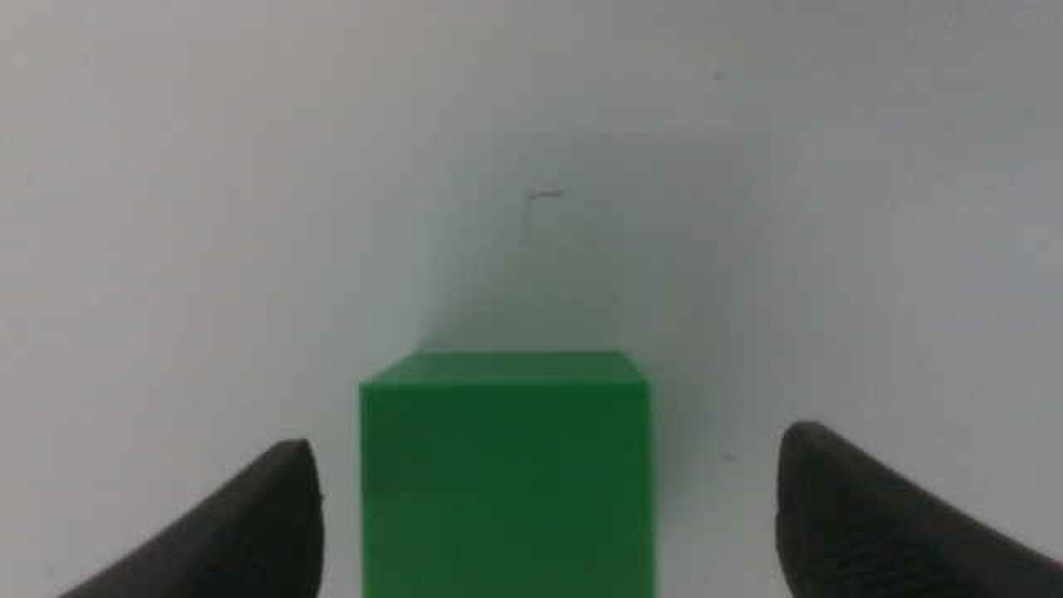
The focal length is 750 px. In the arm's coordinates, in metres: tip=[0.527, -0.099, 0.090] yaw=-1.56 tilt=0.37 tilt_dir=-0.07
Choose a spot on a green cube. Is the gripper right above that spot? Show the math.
Green cube: pixel (504, 469)
Spot straight below the gripper: (550, 469)
Offset right in the picture ≈ -0.008 m
Offset up in the picture ≈ 0.001 m
Picture right, in the arm's axes = (cos(yaw), sin(yaw)) = (cos(-1.56), sin(-1.56)) = (0.011, -1.000)
Picture up, in the arm's axes = (-sin(yaw), cos(yaw)) = (1.000, 0.011)
Move = offset right · picture right + offset up · picture up = -0.008 · (0.011, -1.000) + 0.001 · (1.000, 0.011) = (0.001, 0.008) m
Goal = tip + move = (0.527, -0.099) + (0.001, 0.008) = (0.528, -0.091) m
Distance to move = √(0.001² + 0.008²) = 0.008 m
Lined up (within 0.02 m)? 0.008 < 0.02, so yes
